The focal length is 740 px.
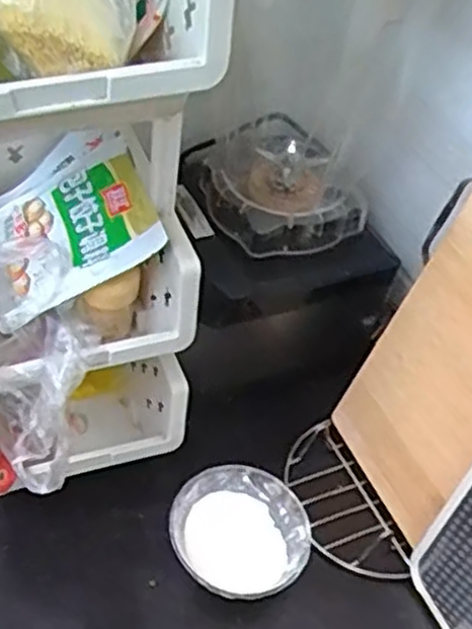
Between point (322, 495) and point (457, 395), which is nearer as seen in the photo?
point (457, 395)

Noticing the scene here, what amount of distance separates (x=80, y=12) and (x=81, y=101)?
4.5 centimetres

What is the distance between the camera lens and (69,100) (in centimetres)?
39.9

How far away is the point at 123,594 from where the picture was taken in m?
0.645

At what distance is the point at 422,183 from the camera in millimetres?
792

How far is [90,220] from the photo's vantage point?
23.25 inches

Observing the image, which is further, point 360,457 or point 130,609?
point 360,457

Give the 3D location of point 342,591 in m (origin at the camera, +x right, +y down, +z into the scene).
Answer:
(0.095, 0.249, 0.674)

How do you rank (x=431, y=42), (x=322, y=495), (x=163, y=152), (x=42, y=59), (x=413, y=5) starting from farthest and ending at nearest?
(x=322, y=495) > (x=431, y=42) > (x=413, y=5) > (x=163, y=152) > (x=42, y=59)

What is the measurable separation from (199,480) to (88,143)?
1.068ft

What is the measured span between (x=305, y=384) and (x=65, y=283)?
0.318 meters

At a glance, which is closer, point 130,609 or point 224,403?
point 130,609

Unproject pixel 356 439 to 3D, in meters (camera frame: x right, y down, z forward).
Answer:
(0.121, 0.127, 0.767)

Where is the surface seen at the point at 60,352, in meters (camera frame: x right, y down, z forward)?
(-0.131, 0.029, 0.538)

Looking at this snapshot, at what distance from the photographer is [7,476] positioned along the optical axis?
1.951 feet

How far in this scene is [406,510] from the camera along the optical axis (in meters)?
0.718

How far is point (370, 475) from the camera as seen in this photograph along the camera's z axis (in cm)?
75.1

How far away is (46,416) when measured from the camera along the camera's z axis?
1.632ft

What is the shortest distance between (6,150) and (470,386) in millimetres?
467

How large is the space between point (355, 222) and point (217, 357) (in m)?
0.188

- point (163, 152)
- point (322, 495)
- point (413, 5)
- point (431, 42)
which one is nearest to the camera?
point (163, 152)

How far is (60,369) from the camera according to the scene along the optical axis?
1.740 ft

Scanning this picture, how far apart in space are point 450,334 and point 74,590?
0.397m
